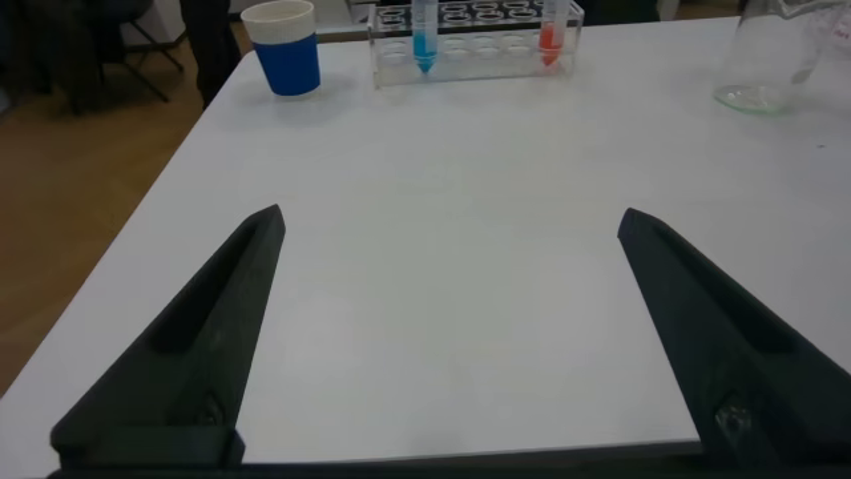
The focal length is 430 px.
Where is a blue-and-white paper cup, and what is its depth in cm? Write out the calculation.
Position in the image: (279, 21)
Opposite edges: (257, 51), (315, 45)
Span in the image = sqrt((315 - 257)**2 + (51 - 45)**2) = 58 px
True span ~ 6.2 cm
Distance from the camera = focal length * true span / span in the image = 430 * 6.2 / 58 = 46.0 cm
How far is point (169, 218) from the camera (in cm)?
35.6
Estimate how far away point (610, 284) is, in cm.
28.2
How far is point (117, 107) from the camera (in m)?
2.19
